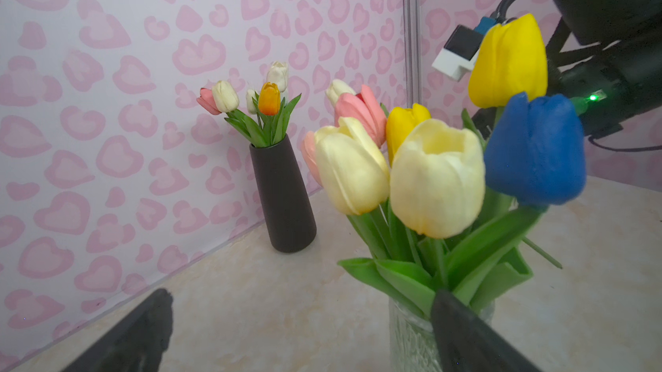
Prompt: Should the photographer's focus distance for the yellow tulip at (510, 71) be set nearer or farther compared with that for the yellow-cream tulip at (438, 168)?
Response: Farther.

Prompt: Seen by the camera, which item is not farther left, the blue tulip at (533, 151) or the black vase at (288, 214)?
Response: The blue tulip.

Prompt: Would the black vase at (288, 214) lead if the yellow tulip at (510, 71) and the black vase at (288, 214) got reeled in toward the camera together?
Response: No.

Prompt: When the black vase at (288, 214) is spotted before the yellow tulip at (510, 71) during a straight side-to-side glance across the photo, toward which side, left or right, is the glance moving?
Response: Right.

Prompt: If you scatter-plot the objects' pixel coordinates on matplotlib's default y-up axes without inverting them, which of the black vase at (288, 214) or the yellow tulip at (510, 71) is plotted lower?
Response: The yellow tulip.

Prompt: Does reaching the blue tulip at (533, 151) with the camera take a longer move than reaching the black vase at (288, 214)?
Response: No.

